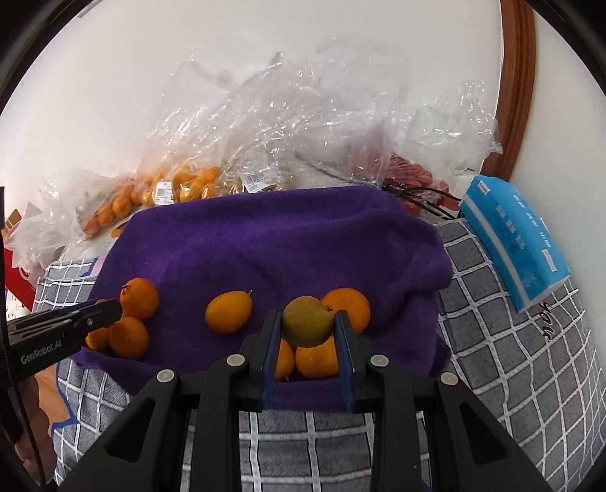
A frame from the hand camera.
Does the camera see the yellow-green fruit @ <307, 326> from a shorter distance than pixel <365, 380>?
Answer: no
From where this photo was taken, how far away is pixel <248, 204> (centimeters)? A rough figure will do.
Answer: approx. 26 cm
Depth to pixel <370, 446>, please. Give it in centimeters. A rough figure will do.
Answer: approx. 12 cm
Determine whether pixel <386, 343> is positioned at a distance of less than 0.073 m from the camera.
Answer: no
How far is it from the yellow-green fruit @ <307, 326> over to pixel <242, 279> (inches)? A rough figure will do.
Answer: approx. 5 in
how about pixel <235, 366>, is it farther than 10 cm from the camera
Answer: no
